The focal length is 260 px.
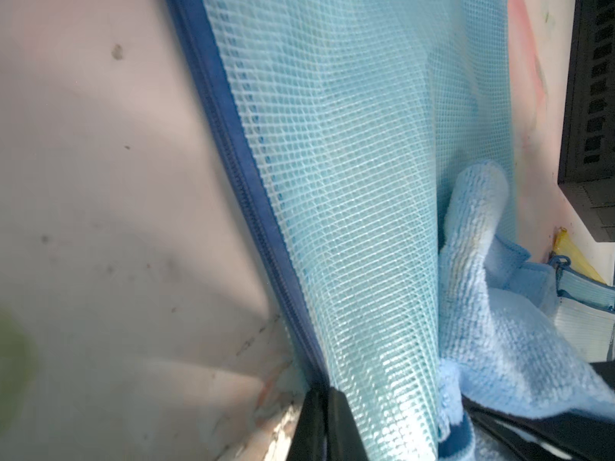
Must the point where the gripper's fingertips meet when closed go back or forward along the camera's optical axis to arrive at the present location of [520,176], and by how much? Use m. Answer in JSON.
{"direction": "forward", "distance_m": 0.127}

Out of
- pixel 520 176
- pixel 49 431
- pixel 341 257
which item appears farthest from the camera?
pixel 520 176

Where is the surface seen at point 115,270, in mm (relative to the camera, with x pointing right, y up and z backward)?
(-49, -10, -70)

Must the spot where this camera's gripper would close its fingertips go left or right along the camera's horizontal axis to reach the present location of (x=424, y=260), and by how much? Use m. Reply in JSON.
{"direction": "right", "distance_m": 0.046}

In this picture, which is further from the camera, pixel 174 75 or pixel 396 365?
pixel 396 365

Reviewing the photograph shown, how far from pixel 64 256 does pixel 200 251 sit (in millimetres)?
30

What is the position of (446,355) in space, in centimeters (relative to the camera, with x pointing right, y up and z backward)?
(6.3, -5.3, -11.0)

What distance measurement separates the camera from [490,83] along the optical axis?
169mm

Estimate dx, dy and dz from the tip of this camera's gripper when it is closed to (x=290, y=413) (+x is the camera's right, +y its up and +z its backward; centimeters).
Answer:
(-1.2, -0.8, -0.2)

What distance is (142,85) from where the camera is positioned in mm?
74

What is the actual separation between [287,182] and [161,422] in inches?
2.99

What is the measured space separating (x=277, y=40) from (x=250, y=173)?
4.0cm

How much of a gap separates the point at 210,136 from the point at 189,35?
0.025 metres

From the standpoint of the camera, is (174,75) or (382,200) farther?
(382,200)

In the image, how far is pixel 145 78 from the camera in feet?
0.243

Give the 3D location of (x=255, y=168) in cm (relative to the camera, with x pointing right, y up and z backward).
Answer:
(-1.6, 1.8, -8.4)

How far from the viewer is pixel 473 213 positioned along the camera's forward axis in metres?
0.119

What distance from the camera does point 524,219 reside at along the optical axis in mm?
227

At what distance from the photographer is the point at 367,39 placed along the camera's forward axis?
105 mm

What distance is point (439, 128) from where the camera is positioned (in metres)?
0.134

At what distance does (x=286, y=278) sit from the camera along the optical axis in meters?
0.089

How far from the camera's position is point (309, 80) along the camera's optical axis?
0.091 metres

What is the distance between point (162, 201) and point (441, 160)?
12.9cm

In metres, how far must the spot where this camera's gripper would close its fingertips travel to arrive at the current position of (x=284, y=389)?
0.014

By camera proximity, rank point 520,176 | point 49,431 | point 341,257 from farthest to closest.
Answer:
point 520,176, point 341,257, point 49,431

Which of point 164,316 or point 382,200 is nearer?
point 164,316
